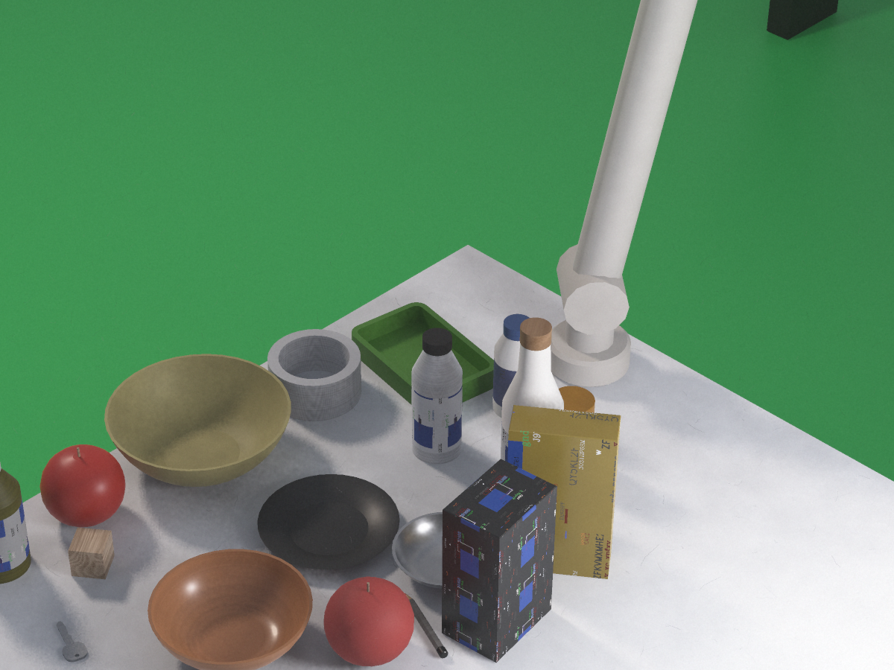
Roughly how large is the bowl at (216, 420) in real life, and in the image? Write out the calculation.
Real size ≈ 18.7 cm
Endpoints: (104, 420), (288, 420)
Size in the image = 288 − 104 = 184 px
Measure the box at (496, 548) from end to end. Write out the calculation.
Real size ≈ 18.7 cm
Endpoints: (492, 659), (501, 459)
Size in the image = √((501 − 492)² + (659 − 459)²) = 200 px
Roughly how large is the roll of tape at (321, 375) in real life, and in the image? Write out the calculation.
Real size ≈ 9.1 cm
Endpoints: (275, 375), (360, 375)
Size in the image = 360 − 275 = 85 px
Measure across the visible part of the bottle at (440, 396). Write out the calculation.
Real size ≈ 5.1 cm
Endpoints: (412, 396), (462, 396)
Size in the image = 462 − 412 = 50 px
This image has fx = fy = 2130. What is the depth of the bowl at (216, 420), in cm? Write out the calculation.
Distance = focal length × real size ÷ size in the image = 2130 × 18.7 ÷ 184 = 216.5 cm
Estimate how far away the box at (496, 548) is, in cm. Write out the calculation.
Distance = focal length × real size ÷ size in the image = 2130 × 18.7 ÷ 200 = 199.2 cm
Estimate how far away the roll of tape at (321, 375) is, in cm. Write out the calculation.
Distance = focal length × real size ÷ size in the image = 2130 × 9.1 ÷ 85 = 228.0 cm
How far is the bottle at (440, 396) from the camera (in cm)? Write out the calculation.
Distance = focal length × real size ÷ size in the image = 2130 × 5.1 ÷ 50 = 217.3 cm
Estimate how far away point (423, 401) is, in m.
2.15
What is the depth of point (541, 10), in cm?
472.5
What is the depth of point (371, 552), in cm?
207.0
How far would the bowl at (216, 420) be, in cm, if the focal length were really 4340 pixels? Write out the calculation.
Distance = focal length × real size ÷ size in the image = 4340 × 18.7 ÷ 184 = 441.1 cm
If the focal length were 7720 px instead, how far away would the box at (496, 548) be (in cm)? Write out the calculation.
Distance = focal length × real size ÷ size in the image = 7720 × 18.7 ÷ 200 = 721.8 cm
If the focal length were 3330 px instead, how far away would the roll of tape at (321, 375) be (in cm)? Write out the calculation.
Distance = focal length × real size ÷ size in the image = 3330 × 9.1 ÷ 85 = 356.5 cm
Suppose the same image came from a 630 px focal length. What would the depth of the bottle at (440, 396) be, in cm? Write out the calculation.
Distance = focal length × real size ÷ size in the image = 630 × 5.1 ÷ 50 = 64.3 cm
